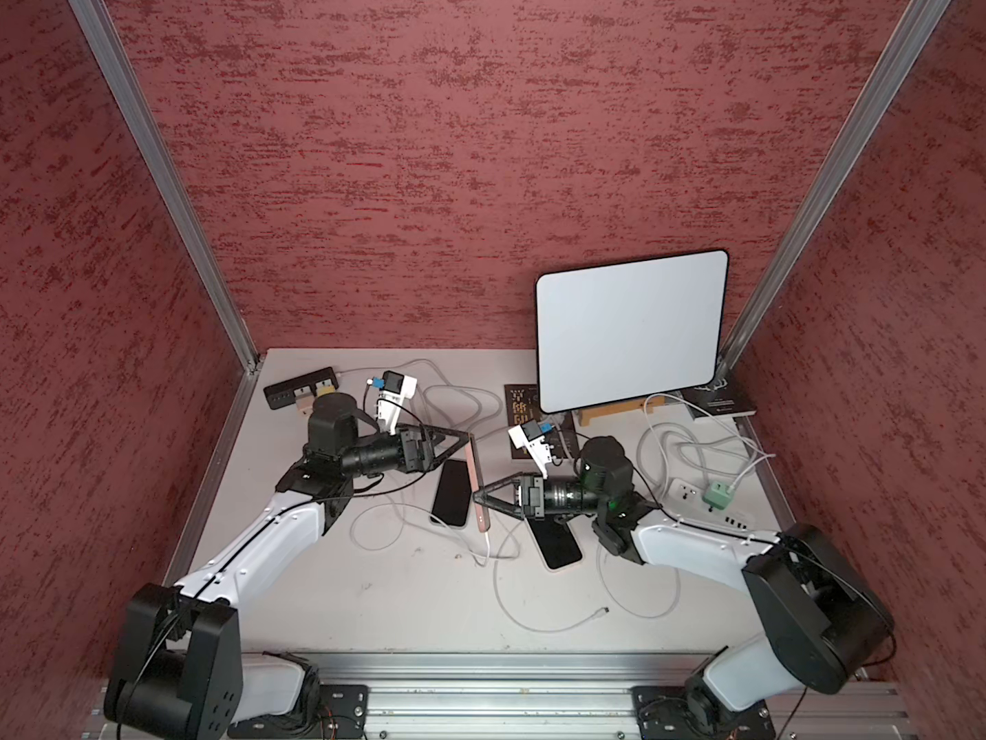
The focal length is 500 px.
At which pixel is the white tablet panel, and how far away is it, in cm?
(660, 321), 104.3 cm
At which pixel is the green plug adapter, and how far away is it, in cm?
(717, 495), 92.2 cm
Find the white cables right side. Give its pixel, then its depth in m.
(676, 428), 1.112 m
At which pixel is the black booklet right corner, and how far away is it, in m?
(721, 398), 1.143 m
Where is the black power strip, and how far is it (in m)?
(281, 394), 1.115 m
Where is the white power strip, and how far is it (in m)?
(680, 495), 0.966 m
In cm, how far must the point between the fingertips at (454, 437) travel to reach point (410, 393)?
10.3
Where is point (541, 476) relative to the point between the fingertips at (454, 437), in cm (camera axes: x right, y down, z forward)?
12.5, 5.0, -6.8
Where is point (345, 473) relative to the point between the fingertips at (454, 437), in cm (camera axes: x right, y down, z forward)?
-14.2, 4.0, -11.6
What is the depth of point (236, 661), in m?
0.441
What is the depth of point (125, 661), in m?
0.424
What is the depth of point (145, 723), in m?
0.419
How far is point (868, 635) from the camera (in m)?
0.452
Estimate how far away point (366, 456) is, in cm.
69.2
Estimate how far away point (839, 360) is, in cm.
90.4
